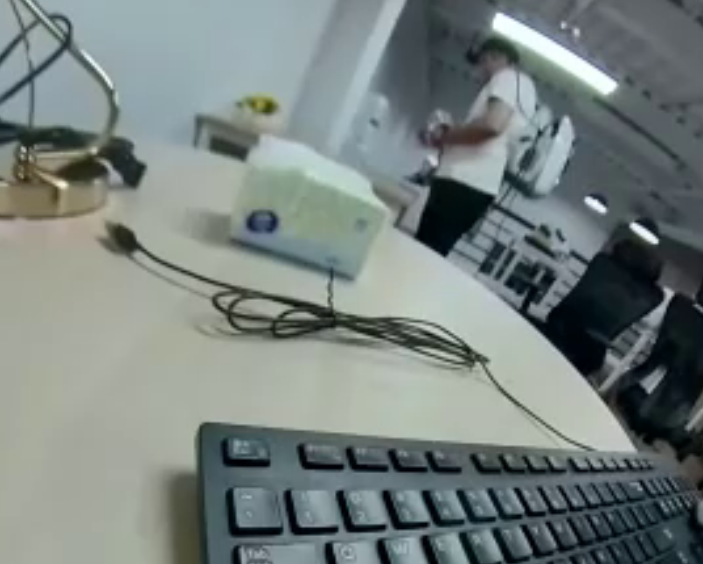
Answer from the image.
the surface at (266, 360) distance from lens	22 cm
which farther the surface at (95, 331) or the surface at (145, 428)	The surface at (95, 331)
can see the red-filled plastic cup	No
